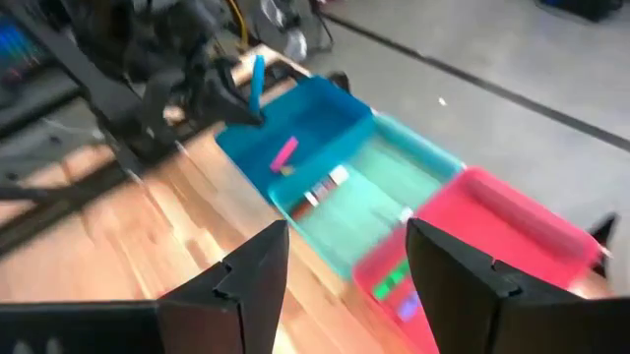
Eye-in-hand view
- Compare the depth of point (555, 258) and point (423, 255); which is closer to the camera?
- Measured from the camera, the closer of point (555, 258) and point (423, 255) is point (423, 255).
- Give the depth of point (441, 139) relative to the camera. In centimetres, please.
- Seen from the camera, point (441, 139) lies at a depth of 172.7cm.
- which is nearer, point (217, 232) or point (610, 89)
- Between point (610, 89) and point (217, 232), the nearer to the camera turns out to be point (217, 232).
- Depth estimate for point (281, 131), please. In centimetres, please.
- Point (281, 131) appears at a camera distance of 67.6cm.
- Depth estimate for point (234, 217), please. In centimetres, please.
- From where the picture was taken, point (234, 217) is about 56.2cm away.
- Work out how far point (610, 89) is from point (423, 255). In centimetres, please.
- The estimated distance from point (423, 255) to point (610, 89) is 235.8cm.
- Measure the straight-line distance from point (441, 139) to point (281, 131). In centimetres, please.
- The estimated distance from point (281, 131) to point (441, 139) is 129.1cm.
